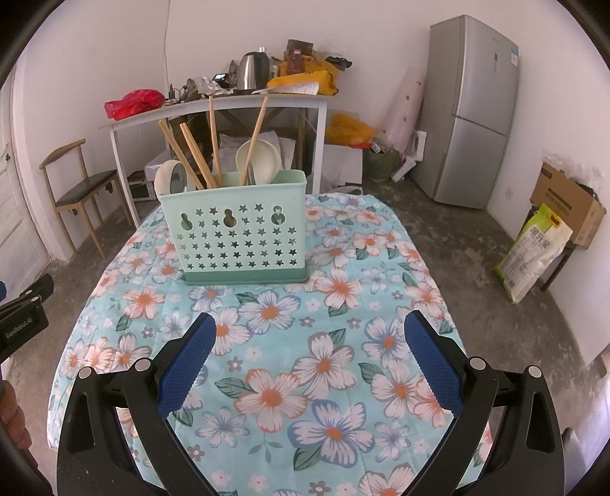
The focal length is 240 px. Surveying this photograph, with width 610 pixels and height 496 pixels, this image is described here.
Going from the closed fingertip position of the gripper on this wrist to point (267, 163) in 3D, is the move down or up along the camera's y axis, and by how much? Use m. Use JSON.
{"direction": "up", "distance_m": 0.142}

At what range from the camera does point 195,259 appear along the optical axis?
0.29m

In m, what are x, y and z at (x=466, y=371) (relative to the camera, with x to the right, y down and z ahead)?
(0.052, 0.041, 0.059)

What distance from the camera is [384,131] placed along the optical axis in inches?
71.21

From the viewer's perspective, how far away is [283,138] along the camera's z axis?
1363mm

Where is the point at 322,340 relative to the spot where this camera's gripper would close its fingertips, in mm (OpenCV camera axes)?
(11, 62, 119)

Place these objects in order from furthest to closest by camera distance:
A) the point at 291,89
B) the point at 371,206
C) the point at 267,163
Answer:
the point at 291,89, the point at 371,206, the point at 267,163

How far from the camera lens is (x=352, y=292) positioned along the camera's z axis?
0.31 m

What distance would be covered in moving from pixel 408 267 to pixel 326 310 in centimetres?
17.6

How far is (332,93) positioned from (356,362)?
889mm

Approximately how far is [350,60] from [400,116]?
2.157 feet

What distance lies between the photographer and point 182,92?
104.7 centimetres

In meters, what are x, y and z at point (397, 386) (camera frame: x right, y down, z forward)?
(0.093, 0.147, 0.211)

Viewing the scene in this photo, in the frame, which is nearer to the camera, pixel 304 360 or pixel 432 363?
pixel 432 363

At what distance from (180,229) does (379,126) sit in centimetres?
211.2

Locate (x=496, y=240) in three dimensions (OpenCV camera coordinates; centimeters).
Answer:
(139.0, -7.9, 136.7)

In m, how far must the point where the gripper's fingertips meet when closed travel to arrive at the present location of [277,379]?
0.13

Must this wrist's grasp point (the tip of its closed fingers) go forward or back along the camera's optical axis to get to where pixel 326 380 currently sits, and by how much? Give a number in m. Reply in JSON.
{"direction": "forward", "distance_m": 0.083}

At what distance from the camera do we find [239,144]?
1321 mm

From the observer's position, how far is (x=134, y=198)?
1479 millimetres

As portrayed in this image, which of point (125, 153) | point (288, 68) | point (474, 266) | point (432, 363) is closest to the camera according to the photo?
point (432, 363)

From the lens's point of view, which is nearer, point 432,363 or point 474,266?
point 432,363

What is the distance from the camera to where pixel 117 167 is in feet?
2.94

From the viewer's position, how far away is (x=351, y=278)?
33.1cm

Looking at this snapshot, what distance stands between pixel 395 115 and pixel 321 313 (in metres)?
2.01

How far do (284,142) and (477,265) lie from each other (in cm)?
139.7

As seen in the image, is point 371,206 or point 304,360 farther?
point 371,206
